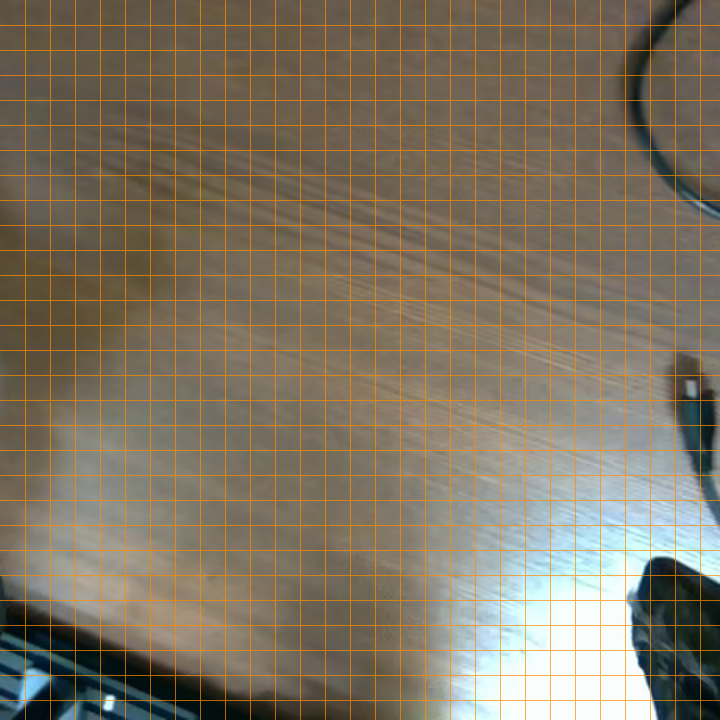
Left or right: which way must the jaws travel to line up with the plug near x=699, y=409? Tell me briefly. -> Right!
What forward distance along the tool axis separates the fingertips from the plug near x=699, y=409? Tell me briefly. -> 0.231 metres from the fingertips.
